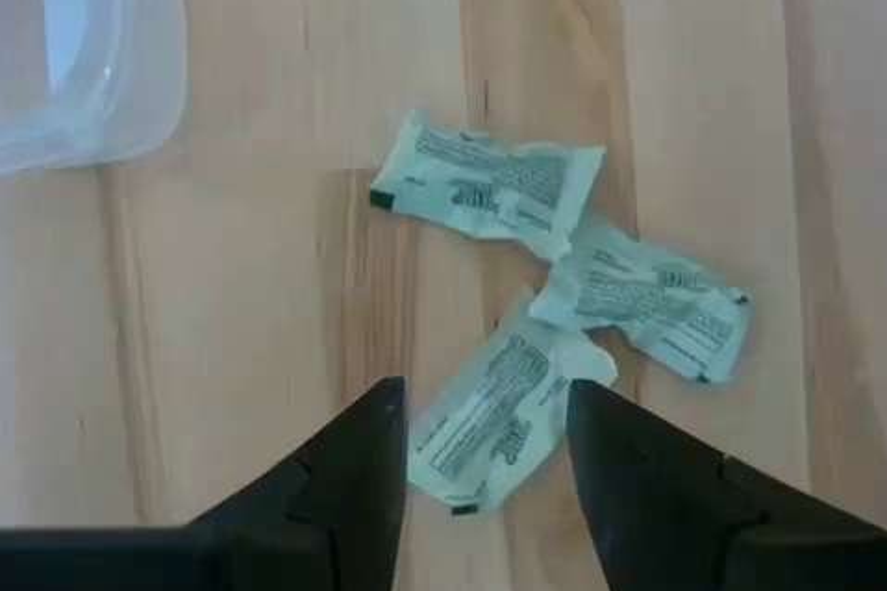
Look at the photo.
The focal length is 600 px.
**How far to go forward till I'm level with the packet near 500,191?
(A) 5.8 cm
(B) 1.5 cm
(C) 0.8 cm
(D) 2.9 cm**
A

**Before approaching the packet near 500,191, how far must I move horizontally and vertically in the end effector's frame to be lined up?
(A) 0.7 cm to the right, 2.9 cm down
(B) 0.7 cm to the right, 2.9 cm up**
B

